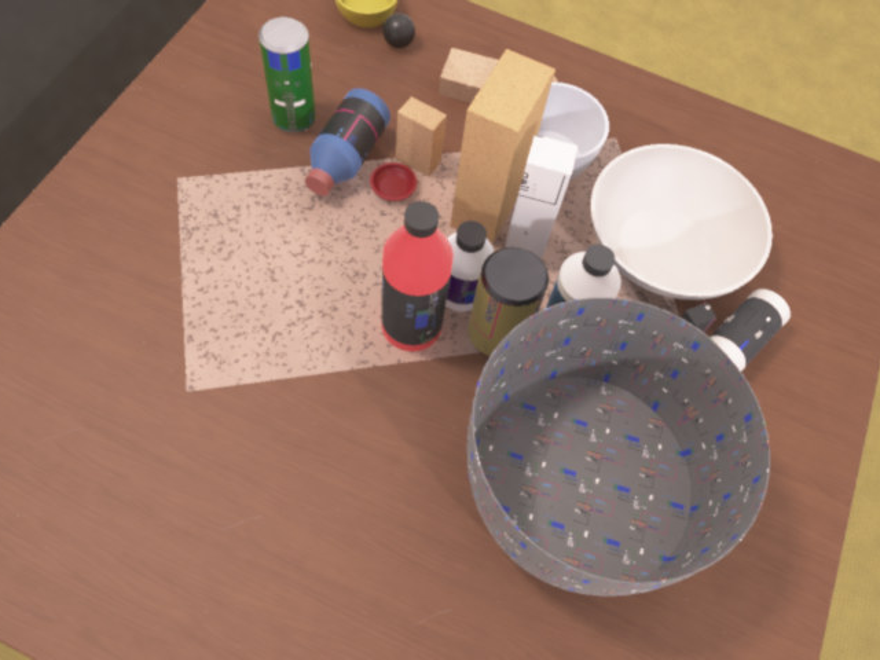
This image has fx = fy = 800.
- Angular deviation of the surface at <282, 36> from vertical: 90°
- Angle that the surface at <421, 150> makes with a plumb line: 0°
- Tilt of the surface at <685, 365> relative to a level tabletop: 86°
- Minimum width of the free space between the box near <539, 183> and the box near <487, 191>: 1.0 cm
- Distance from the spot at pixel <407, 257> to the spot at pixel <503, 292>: 10.1 cm
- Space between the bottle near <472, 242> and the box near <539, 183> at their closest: 3.8 cm
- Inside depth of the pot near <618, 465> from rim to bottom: 13.9 cm
